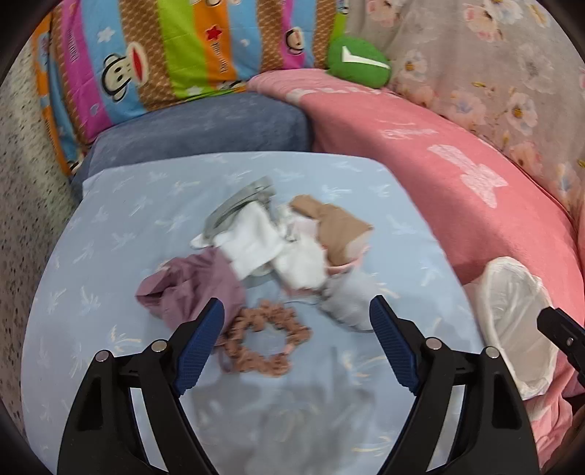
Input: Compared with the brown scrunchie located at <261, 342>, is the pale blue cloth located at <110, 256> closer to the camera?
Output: Nope
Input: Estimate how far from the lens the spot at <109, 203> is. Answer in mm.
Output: Roughly 301 millimetres
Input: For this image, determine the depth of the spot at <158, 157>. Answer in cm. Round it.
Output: Roughly 45 centimetres
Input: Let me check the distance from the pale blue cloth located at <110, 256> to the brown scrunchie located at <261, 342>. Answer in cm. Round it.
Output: Roughly 24 centimetres
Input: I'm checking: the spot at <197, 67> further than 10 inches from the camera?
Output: Yep
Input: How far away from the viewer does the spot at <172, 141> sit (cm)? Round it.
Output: Roughly 47 centimetres
